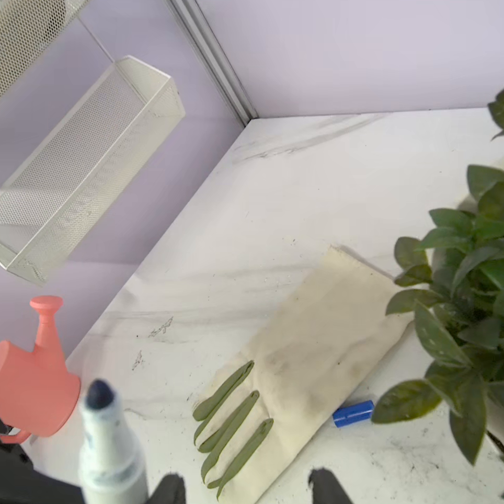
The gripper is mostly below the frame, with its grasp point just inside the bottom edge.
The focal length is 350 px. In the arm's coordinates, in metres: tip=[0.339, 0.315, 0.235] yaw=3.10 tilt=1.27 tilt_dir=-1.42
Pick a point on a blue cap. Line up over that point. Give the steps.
Blue cap: at (358, 412)
Going straight down, the gripper lands at: (238, 489)
Offset right in the image ≈ -0.007 m (measured parallel to the ground, though from here the point appears right of the landing spot)
Offset up in the image ≈ 0.099 m
Image right, in the arm's axes = (cos(yaw), sin(yaw)) = (cos(3.10), sin(3.10)) = (-0.999, 0.042)
Image up, in the arm's axes = (-sin(yaw), cos(yaw)) = (-0.042, -0.999)
Move = offset right × image right + offset up × image up = -0.007 × (-0.999, 0.042) + 0.099 × (-0.042, -0.999) = (0.003, -0.099) m
Target = tip + move = (0.339, 0.315) + (0.003, -0.099) = (0.342, 0.216) m
Distance to move = √(0.003² + (-0.099)²) = 0.099 m
Lined up to begin with (within 0.02 m)? 0.099 ≥ 0.02, so no
